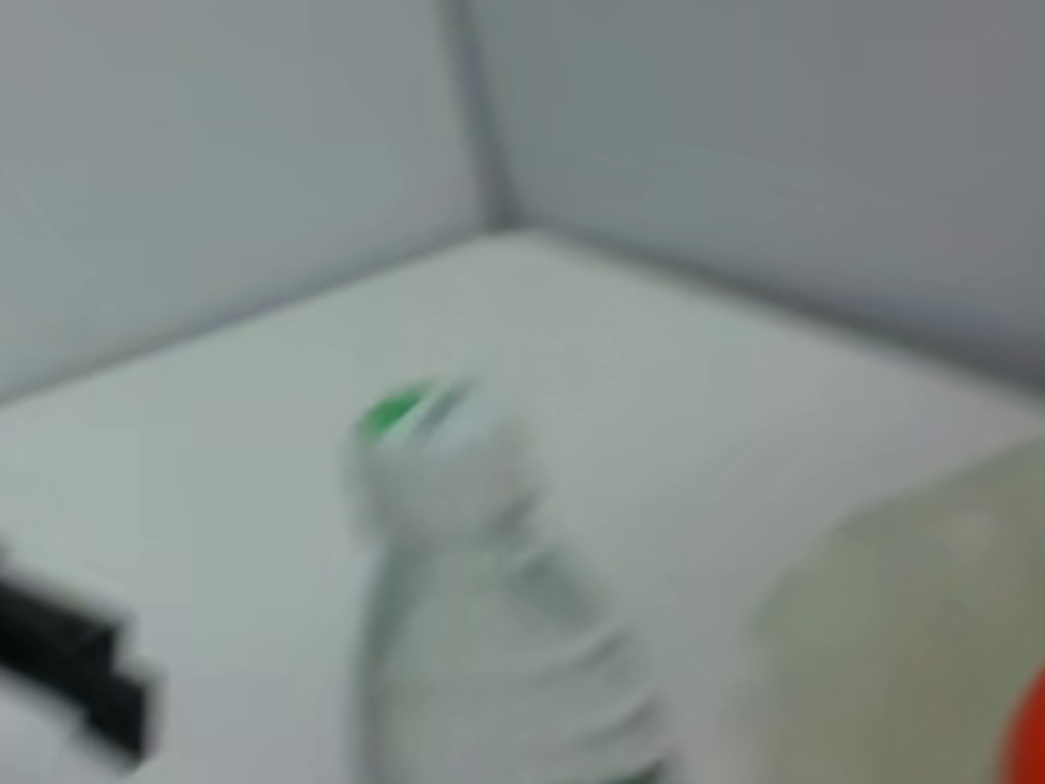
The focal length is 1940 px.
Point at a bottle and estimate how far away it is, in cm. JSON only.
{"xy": [512, 730], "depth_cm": 34.9}
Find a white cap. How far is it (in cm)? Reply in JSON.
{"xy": [442, 454], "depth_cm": 34.2}
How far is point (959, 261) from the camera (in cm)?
76.5
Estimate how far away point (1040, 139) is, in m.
0.70
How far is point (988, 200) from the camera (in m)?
0.74
